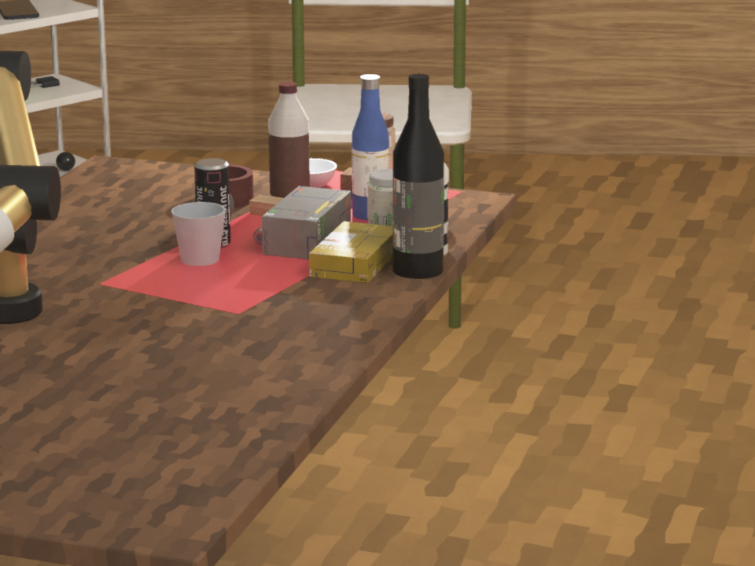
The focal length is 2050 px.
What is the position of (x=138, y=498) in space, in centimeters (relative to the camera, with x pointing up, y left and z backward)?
(-24.8, 27.6, -235.6)

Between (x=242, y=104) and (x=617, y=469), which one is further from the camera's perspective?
(x=242, y=104)

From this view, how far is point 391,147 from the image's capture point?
3446 mm

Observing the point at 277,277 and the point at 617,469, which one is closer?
the point at 277,277

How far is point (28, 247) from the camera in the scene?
2.866 m

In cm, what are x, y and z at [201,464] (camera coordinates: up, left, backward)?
(-21.7, 21.0, -244.2)

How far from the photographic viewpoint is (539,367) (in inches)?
173.54

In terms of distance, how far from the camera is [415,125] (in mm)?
2995

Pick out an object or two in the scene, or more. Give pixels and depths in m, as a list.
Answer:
- box [303,221]: 3.117 m

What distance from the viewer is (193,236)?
3087 millimetres

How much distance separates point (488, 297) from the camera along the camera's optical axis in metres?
4.816

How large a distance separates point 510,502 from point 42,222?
1.051 metres

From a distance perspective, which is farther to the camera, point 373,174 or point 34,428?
point 373,174

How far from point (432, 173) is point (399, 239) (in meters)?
0.116

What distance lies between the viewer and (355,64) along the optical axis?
5.878 meters

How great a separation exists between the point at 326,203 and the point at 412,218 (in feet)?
0.720

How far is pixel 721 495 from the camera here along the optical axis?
381.4cm

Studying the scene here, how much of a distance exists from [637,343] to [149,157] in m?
1.919
